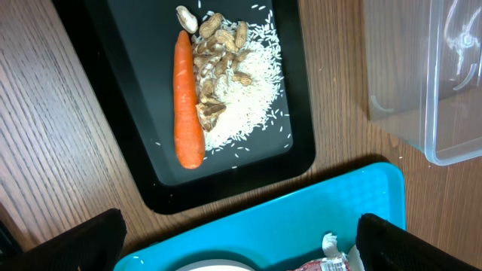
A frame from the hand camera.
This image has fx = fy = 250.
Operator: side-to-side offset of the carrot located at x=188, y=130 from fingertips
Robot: 5.2 cm left
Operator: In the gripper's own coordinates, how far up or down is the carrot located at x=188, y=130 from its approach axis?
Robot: 3.0 cm down
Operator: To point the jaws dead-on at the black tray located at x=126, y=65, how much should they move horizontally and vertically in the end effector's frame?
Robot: 11.1 cm left, 3.0 cm up
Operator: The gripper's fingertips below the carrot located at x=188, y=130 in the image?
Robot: yes
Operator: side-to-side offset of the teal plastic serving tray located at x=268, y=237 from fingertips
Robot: 3.8 cm right
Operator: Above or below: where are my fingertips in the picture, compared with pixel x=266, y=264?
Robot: above
